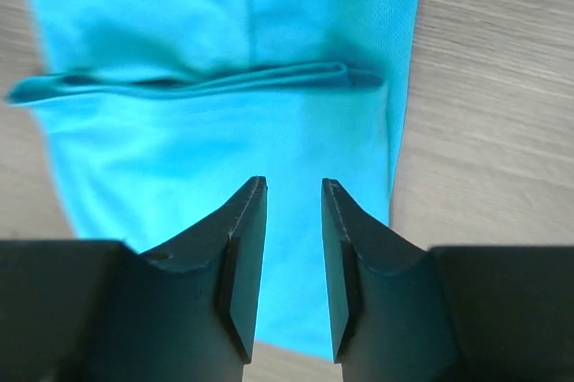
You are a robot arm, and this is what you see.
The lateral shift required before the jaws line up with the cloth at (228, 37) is 3.7 cm to the left.
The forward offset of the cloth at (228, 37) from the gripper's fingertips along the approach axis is 9.9 cm.
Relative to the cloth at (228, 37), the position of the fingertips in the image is lower.
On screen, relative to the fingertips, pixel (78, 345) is lower.
